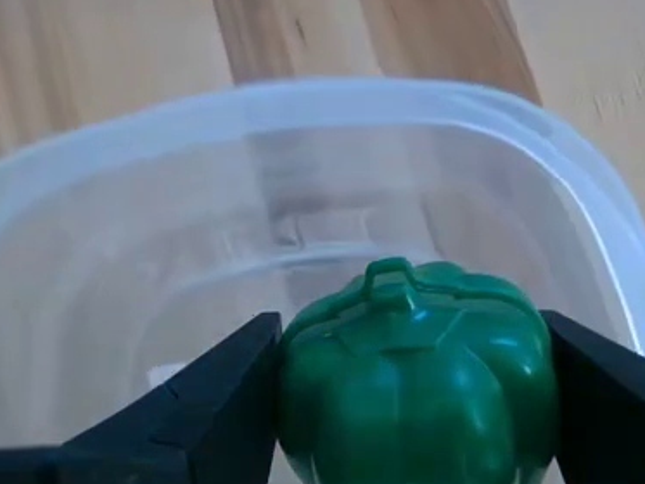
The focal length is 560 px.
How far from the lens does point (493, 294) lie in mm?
91

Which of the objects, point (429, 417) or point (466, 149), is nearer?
point (429, 417)

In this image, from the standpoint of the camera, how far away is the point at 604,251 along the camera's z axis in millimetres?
152

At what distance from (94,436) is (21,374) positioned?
114 millimetres

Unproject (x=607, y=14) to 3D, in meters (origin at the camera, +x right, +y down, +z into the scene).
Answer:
(0.085, -0.068, 0.161)

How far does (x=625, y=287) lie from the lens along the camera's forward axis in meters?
0.150

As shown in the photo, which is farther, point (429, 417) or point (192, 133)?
point (192, 133)

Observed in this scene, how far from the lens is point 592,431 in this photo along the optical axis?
7.8cm

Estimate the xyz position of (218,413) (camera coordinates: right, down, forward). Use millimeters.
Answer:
(-13, 21, 69)

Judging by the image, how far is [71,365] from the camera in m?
0.160

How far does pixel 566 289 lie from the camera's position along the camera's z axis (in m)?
0.152

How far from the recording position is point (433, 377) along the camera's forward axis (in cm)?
7.7

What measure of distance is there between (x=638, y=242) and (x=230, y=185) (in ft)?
0.382

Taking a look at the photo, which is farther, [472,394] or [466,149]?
[466,149]

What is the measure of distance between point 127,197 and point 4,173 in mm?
37

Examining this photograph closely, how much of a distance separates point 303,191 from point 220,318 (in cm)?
4.3

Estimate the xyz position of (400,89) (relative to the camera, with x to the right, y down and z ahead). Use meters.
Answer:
(0.023, -0.044, 0.162)

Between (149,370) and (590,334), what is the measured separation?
116 millimetres

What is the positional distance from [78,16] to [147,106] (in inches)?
1.43

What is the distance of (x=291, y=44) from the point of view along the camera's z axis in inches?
6.56

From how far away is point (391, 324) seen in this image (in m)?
0.085
